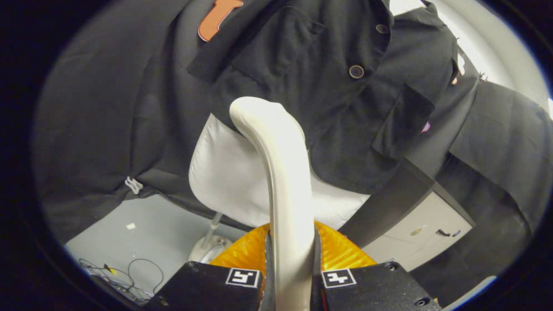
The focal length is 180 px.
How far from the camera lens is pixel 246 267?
7.7 centimetres

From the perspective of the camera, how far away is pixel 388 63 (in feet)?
0.68

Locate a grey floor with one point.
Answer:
(132, 232)

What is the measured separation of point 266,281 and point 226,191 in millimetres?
273

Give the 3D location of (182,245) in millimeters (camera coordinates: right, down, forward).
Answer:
(-511, 534, 745)

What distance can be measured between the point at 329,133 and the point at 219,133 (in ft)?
0.56

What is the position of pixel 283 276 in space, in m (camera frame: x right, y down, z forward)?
(0.001, 0.088, 0.090)

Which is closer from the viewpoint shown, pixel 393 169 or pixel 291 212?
pixel 291 212

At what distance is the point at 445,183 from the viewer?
74.0cm

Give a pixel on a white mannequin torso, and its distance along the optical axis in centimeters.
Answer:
[226, 177], 31.0 centimeters

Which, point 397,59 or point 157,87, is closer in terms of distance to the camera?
point 397,59

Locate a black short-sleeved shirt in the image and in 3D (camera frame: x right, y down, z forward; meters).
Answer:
(325, 72), at (0.066, -0.138, 0.228)

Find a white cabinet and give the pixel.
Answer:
(419, 232)

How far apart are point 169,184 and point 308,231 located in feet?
3.63

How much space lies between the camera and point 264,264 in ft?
0.26

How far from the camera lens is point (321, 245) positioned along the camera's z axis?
3.85 inches

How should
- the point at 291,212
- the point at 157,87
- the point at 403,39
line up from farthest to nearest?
the point at 157,87, the point at 403,39, the point at 291,212

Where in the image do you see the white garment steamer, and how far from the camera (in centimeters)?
(284, 182), 11.9 centimeters

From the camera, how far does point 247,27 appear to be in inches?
8.54

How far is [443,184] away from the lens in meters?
0.75

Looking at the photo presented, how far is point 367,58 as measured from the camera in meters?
0.21

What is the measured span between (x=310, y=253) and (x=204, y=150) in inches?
10.09
